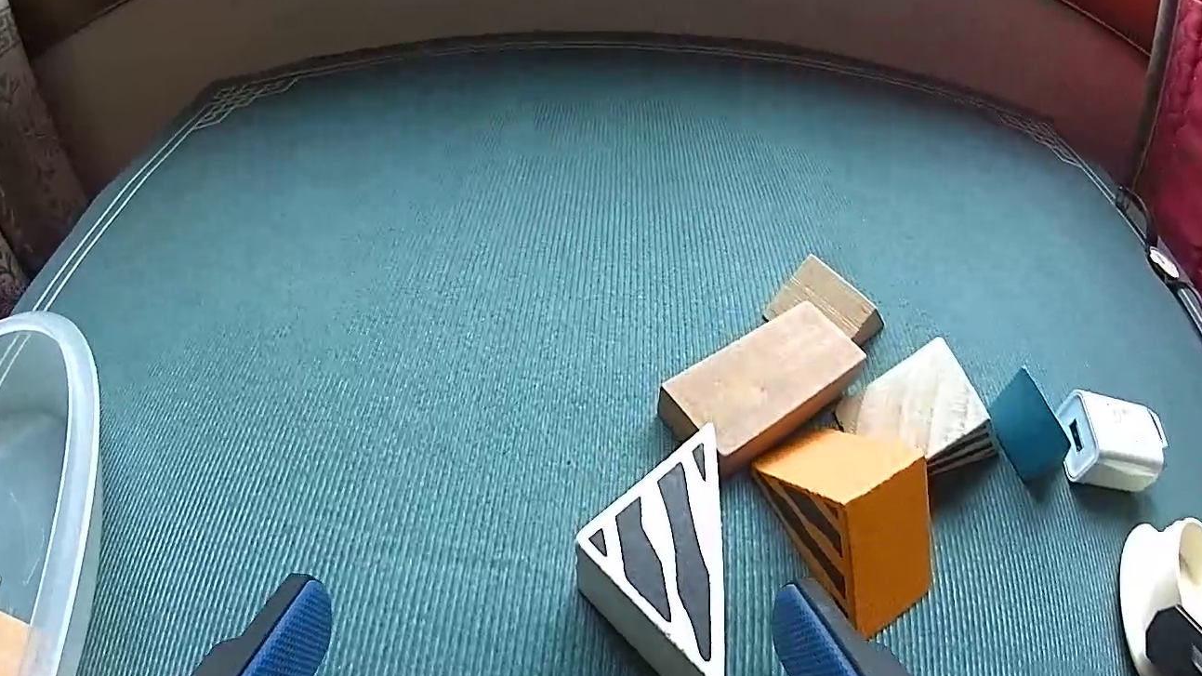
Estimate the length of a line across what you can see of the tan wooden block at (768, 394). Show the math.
Physical size ~ 3.0 cm
Edge pixels: (733, 342), (794, 432)
Apparent size = sqrt((794 - 733)**2 + (432 - 342)**2) = 109 px
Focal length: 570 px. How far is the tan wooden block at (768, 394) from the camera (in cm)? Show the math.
Depth = focal length * physical size / apparent size = 570 * 3.0 / 109 = 15.7 cm
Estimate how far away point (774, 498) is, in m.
0.140
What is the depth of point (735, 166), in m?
0.238
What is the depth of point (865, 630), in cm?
11.8
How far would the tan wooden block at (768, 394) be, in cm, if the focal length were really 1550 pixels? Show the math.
Depth = focal length * physical size / apparent size = 1550 * 3.0 / 109 = 42.7 cm
